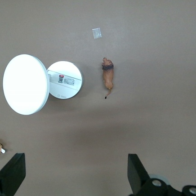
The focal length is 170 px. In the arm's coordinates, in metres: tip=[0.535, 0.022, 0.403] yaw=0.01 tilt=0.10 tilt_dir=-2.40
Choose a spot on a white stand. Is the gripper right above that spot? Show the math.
White stand: pixel (64, 79)
Going straight down, the gripper lands at: (94, 91)
Gap right in the picture ≈ -0.091 m
Gap up in the picture ≈ 0.043 m
Picture right, in the arm's axes = (cos(yaw), sin(yaw)) = (cos(0.01), sin(0.01)) = (1.000, 0.010)
Picture up, in the arm's axes = (-sin(yaw), cos(yaw)) = (-0.010, 1.000)
Move = gap right × picture right + gap up × picture up = -0.091 × (1.000, 0.010) + 0.043 × (-0.010, 1.000) = (-0.091, 0.042) m
Goal = tip + move = (0.535, 0.022) + (-0.091, 0.042) = (0.444, 0.064) m
Distance to move = √((-0.091)² + 0.042²) = 0.100 m
Lined up (within 0.02 m)? 0.100 ≥ 0.02, so no
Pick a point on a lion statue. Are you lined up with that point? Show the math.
Lion statue: pixel (108, 74)
Going straight down, the gripper lands at: (94, 91)
Gap right in the picture ≈ 0.045 m
Gap up in the picture ≈ 0.058 m
Picture right, in the arm's axes = (cos(yaw), sin(yaw)) = (cos(0.01), sin(0.01)) = (1.000, 0.010)
Picture up, in the arm's axes = (-sin(yaw), cos(yaw)) = (-0.010, 1.000)
Move = gap right × picture right + gap up × picture up = 0.045 × (1.000, 0.010) + 0.058 × (-0.010, 1.000) = (0.044, 0.058) m
Goal = tip + move = (0.535, 0.022) + (0.044, 0.058) = (0.579, 0.080) m
Distance to move = √(0.044² + 0.058²) = 0.073 m
Lined up (within 0.02 m)? 0.073 ≥ 0.02, so no
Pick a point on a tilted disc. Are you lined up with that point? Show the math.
Tilted disc: pixel (26, 84)
Going straight down, the gripper lands at: (94, 91)
Gap right in the picture ≈ -0.119 m
Gap up in the picture ≈ 0.053 m
Picture right, in the arm's axes = (cos(yaw), sin(yaw)) = (cos(0.01), sin(0.01)) = (1.000, 0.010)
Picture up, in the arm's axes = (-sin(yaw), cos(yaw)) = (-0.010, 1.000)
Move = gap right × picture right + gap up × picture up = -0.119 × (1.000, 0.010) + 0.053 × (-0.010, 1.000) = (-0.120, 0.052) m
Goal = tip + move = (0.535, 0.022) + (-0.120, 0.052) = (0.415, 0.074) m
Distance to move = √((-0.120)² + 0.052²) = 0.131 m
Lined up (within 0.02 m)? 0.131 ≥ 0.02, so no
